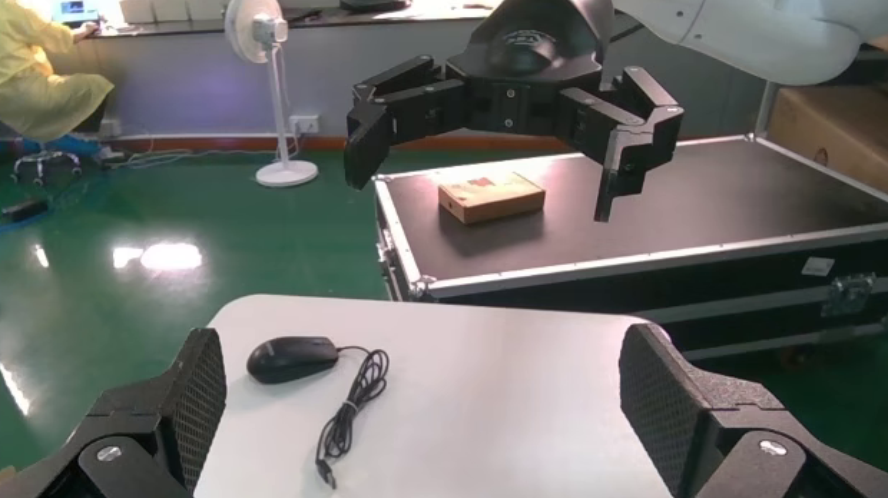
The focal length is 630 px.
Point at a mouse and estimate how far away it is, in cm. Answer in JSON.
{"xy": [288, 359], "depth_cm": 72.1}
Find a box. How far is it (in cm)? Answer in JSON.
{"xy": [479, 199], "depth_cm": 162.3}
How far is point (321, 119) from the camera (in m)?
3.617
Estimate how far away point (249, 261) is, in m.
2.698
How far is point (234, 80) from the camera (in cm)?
360.7
